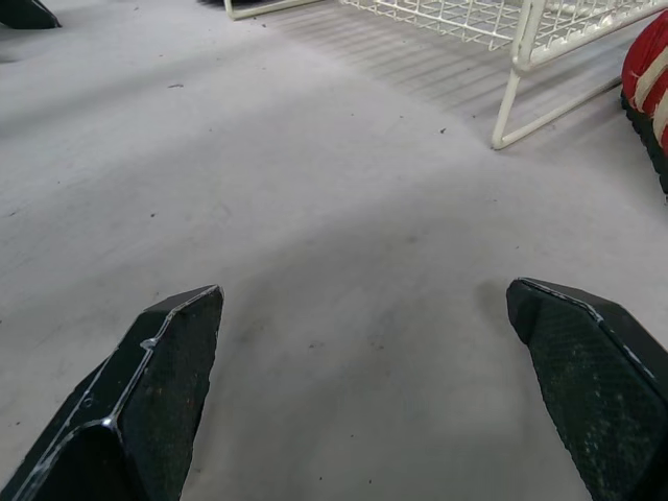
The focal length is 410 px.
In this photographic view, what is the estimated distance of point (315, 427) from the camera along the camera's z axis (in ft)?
0.299

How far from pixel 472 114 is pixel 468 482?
6.15 inches

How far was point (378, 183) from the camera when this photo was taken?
15.1 cm

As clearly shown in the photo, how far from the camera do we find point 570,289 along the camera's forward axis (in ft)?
0.278

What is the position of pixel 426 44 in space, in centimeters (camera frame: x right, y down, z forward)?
(5.9, -13.3, 25.7)

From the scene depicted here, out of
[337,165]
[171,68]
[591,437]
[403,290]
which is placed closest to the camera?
[591,437]

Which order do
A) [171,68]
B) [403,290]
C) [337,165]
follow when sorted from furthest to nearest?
1. [171,68]
2. [337,165]
3. [403,290]

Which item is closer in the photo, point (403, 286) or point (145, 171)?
point (403, 286)

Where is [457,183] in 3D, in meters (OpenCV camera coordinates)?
(0.045, -0.026, 0.148)

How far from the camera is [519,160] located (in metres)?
0.158

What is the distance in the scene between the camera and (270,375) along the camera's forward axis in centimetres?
10.0

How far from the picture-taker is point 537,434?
0.288ft

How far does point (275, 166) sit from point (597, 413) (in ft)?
0.434

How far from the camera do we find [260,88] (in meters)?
0.216

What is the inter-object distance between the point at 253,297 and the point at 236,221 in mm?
35

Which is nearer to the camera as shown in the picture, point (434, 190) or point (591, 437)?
point (591, 437)

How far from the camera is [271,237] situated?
0.135 meters

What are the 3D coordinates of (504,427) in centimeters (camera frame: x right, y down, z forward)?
(3.8, 3.8, 8.9)

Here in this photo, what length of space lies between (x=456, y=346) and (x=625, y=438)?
0.043m

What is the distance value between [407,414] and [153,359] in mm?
56

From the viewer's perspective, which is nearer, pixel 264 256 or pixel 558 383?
pixel 558 383

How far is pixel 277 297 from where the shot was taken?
4.60 inches

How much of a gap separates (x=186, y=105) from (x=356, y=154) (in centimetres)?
9.8
